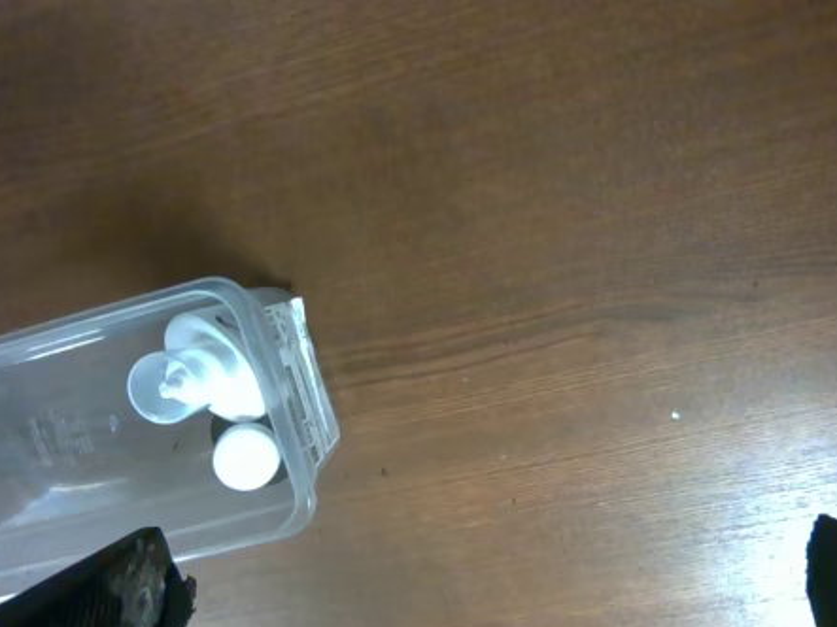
left or right from the gripper to the container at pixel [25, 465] = left
the container distance from lens = 419 millimeters
